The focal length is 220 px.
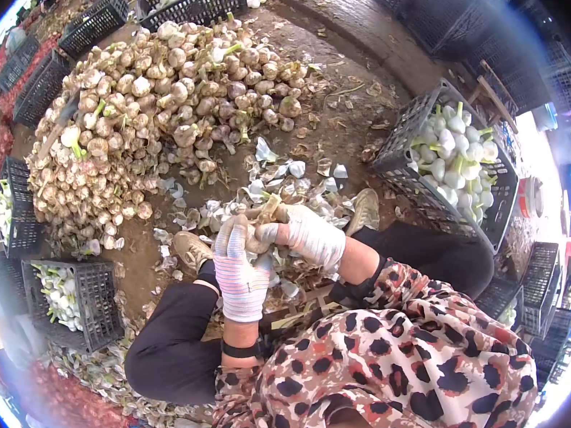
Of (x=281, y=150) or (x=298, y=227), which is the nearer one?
(x=298, y=227)

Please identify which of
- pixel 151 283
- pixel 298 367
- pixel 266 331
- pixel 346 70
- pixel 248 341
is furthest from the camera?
pixel 346 70

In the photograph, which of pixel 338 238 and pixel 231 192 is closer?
pixel 338 238

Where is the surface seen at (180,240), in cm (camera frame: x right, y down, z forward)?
(-32.1, 8.2, 62.5)

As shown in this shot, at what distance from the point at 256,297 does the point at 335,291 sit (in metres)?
0.14

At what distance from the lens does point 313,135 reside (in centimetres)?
72.2

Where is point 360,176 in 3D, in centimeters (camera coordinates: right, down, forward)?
(25.8, -13.0, 73.1)

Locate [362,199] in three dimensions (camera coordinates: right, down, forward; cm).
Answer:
(24.8, -4.8, 68.8)

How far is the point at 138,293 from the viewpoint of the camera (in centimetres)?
63.4

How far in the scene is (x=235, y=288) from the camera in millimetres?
302

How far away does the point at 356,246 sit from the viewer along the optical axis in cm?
31.6

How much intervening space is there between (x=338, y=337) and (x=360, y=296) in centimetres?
10.1

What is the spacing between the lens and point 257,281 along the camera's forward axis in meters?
0.31

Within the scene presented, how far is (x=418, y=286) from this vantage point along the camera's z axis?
0.29 metres

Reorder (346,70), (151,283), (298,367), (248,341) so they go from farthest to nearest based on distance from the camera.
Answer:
1. (346,70)
2. (151,283)
3. (248,341)
4. (298,367)

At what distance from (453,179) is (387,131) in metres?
0.32

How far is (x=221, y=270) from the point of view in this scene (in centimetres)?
30.8

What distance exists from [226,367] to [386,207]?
0.71 meters

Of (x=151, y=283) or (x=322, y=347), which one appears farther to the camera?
(x=151, y=283)

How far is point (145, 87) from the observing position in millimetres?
444

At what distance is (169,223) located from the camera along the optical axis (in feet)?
2.27

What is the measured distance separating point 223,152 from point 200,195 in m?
0.17

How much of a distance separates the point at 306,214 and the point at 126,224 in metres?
0.71
